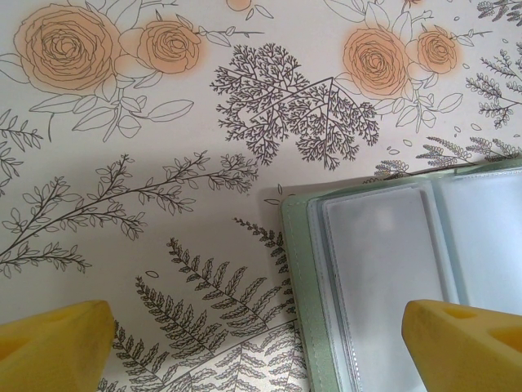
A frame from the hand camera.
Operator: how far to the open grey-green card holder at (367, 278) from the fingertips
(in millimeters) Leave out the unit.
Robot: 64
